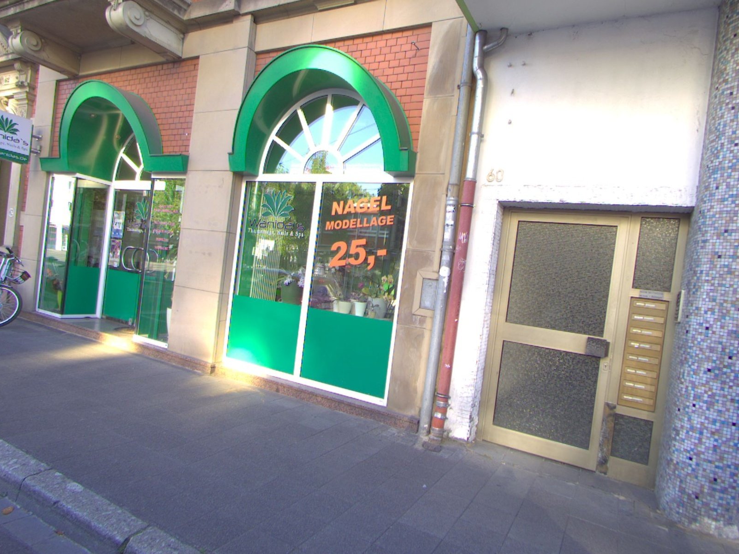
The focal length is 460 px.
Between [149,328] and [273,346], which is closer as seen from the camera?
[273,346]

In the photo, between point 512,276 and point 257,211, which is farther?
point 257,211

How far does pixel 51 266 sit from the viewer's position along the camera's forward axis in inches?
310

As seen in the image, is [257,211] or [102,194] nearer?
[257,211]

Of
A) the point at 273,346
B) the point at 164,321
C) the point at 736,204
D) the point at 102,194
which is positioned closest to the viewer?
the point at 736,204

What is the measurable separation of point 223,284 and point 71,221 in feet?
11.4

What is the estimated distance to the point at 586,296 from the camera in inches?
159

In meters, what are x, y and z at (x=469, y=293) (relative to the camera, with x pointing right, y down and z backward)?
(0.95, 0.15, -4.30)

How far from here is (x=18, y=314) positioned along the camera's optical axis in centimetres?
691

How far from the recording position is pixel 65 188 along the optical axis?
7859 millimetres

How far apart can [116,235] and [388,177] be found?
17.7 ft

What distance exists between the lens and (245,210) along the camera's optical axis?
18.8ft

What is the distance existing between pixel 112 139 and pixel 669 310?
8041 mm

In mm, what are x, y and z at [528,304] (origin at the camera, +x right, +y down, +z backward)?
(1505, 251, -4287)

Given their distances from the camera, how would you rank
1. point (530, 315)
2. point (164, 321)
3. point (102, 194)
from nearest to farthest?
point (530, 315) < point (164, 321) < point (102, 194)

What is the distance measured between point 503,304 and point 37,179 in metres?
7.91

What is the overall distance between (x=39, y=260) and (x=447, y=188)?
711 cm

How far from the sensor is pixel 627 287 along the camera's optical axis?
152 inches

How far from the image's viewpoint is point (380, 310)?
5.18 m

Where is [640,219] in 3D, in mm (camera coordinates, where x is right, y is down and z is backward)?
(2313, -476, -3873)

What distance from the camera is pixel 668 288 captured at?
375cm

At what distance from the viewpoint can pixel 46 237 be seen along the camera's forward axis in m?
7.70

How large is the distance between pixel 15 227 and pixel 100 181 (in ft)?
6.79
